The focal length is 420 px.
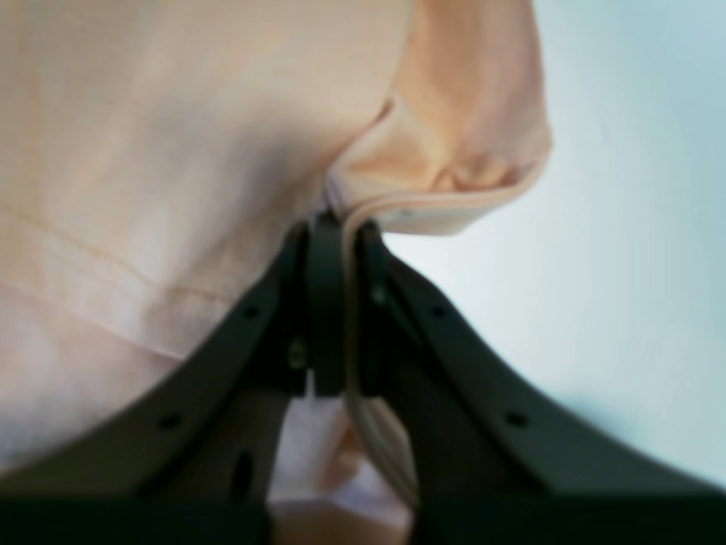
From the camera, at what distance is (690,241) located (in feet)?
0.551

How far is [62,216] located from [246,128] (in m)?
0.067

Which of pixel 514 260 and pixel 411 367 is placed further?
pixel 514 260

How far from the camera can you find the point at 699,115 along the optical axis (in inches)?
6.35

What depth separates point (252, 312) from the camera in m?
0.082

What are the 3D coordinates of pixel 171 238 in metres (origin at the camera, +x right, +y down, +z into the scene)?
(-0.063, -0.011, 0.134)

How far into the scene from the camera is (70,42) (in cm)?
12.8

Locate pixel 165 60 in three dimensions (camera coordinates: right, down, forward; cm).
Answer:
(-6.3, -6.7, 12.9)

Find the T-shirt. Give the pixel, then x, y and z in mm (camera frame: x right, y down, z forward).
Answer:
(125,152), at (-78, -39, 132)

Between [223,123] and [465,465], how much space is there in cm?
12.0

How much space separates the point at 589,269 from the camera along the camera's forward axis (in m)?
0.164

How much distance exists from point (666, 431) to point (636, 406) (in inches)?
0.74

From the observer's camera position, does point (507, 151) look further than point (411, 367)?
Yes

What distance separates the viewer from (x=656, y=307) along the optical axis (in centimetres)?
17.0

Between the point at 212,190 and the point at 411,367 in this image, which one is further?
the point at 212,190

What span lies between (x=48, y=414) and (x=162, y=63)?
130mm

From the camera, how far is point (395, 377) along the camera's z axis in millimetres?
87

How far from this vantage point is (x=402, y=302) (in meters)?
0.087
